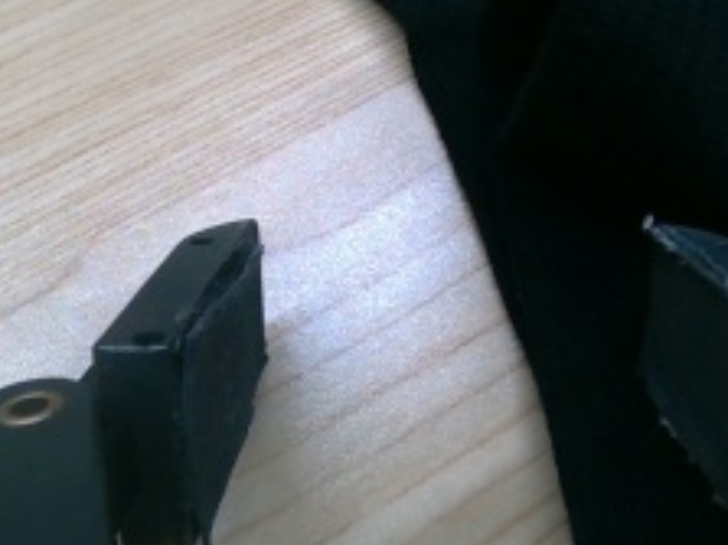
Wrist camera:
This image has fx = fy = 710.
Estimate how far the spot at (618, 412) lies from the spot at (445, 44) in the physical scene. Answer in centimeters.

The distance is about 7.7 cm.

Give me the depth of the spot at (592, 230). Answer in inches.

Close to 3.9 in.

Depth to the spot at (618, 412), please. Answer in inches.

3.5 in or so.

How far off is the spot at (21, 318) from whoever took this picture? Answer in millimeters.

About 113 mm from the camera.

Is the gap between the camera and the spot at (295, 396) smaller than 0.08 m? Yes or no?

no

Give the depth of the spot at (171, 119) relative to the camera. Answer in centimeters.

I'd say 12.9 cm.

